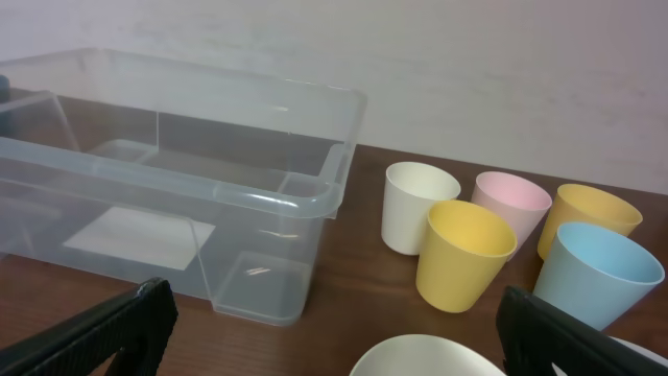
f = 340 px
In the photo, the pink cup at (502,188) is found to the right of the gripper.
To center on the blue cup at (603,255), the arm must translate right.
Moving straight along its axis, the tool tip reaches the level of the blue cup at (603,255) after 7 in.
The fingertips would draw level with the pink cup at (502,188) after a forward move of 11 in.
